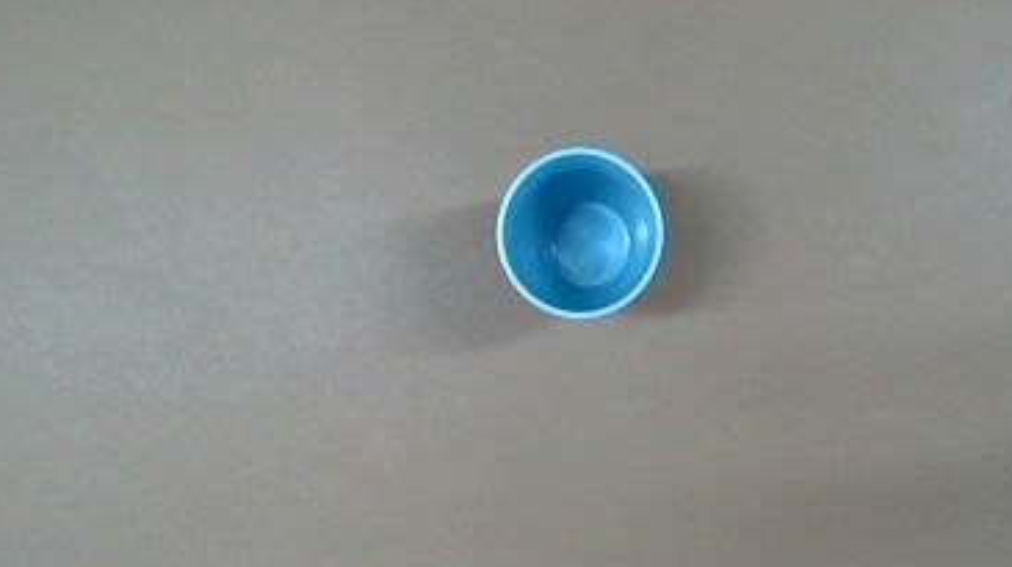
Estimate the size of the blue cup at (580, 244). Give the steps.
True size ≈ 8.5 cm
Endpoints: (580, 147), (580, 316)
Apparent size = 316 - 147 = 169 px
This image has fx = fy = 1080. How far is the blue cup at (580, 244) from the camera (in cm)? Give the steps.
Depth = focal length * true size / apparent size = 1080 * 8.5 / 169 = 54.3 cm
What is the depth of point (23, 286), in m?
0.596
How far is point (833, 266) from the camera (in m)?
0.603
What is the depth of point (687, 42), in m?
0.588
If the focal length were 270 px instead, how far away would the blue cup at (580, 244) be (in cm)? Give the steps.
Depth = focal length * true size / apparent size = 270 * 8.5 / 169 = 13.6 cm
